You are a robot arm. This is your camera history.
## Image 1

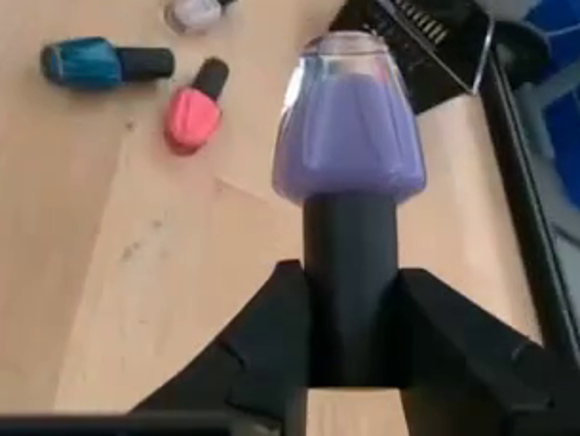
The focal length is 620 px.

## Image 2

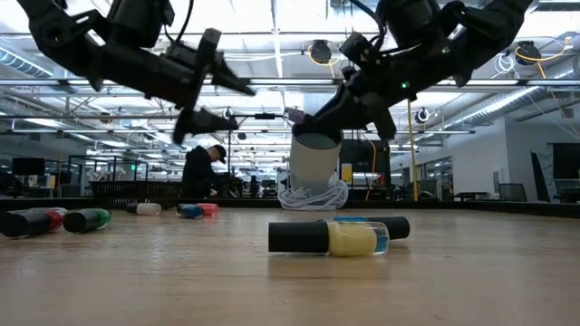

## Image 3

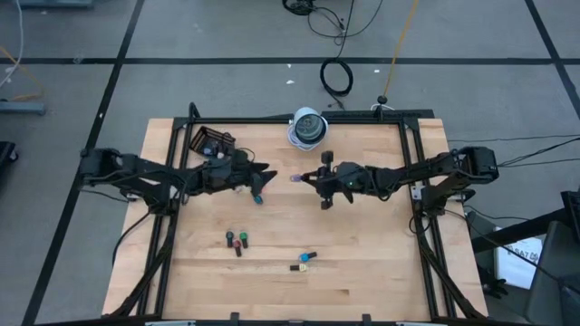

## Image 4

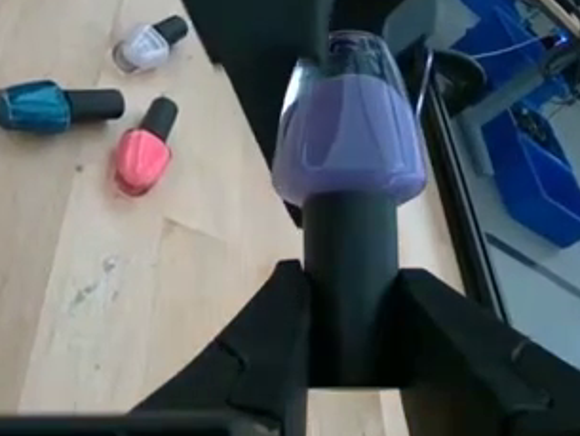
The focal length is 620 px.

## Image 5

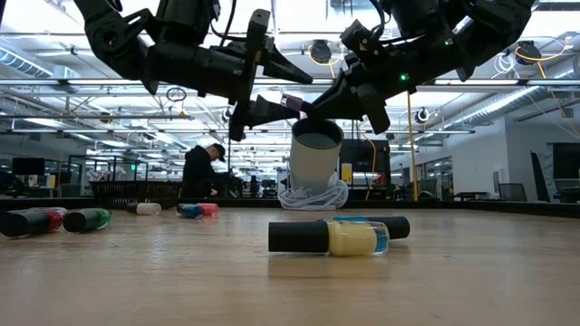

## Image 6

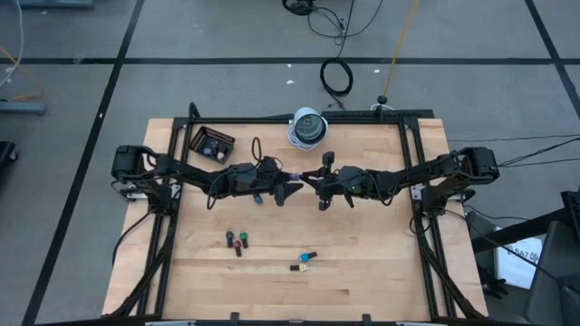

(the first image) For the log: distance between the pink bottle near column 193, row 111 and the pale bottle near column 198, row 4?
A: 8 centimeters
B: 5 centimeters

A

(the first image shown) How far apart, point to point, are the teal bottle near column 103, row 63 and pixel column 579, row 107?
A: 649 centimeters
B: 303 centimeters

B

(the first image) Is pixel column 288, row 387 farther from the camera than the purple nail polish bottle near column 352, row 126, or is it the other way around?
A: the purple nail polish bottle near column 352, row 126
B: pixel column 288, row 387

A

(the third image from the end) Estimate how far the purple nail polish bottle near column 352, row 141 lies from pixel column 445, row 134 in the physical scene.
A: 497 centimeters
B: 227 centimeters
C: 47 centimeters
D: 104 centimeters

C

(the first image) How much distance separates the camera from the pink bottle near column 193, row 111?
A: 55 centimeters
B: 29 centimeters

B

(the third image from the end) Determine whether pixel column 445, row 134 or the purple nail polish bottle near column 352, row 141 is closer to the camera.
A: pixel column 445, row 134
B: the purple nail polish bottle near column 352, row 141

B

